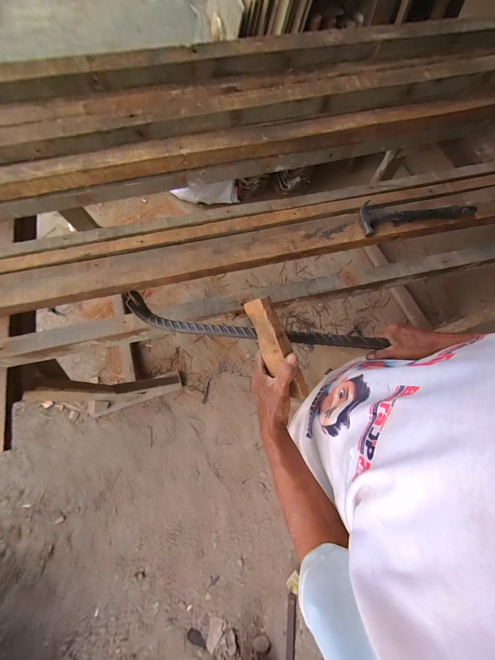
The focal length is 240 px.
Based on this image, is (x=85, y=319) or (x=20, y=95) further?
(x=85, y=319)

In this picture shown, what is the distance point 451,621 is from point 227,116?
0.971 m

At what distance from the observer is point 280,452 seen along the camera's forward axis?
14.53 inches

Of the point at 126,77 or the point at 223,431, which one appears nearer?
the point at 126,77

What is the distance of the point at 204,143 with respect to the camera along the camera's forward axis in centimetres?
69.0

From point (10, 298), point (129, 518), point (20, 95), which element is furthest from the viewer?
point (129, 518)

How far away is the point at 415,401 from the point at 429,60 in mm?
1121

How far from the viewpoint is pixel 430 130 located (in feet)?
2.584

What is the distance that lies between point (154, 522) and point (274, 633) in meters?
0.690

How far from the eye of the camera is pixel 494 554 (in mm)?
123

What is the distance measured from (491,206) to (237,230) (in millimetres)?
746

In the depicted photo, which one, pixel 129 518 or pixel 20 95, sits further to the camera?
pixel 129 518

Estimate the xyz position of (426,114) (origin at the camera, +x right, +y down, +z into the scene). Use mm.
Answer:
(573, -690, 762)

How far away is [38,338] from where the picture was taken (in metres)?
0.537

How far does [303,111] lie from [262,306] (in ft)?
2.356

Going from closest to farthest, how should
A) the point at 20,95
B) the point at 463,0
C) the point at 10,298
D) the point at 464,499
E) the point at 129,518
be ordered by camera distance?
the point at 464,499, the point at 10,298, the point at 20,95, the point at 129,518, the point at 463,0

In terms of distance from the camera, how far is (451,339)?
42.3cm

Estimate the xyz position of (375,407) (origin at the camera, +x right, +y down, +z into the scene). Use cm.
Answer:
(14.1, 8.5, 26.1)

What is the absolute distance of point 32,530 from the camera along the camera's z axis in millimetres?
1106

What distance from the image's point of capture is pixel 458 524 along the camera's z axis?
0.141 metres

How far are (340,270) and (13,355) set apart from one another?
5.292 feet

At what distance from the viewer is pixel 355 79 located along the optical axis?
711 millimetres

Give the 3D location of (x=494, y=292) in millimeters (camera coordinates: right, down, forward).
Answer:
(1466, -224, 1409)
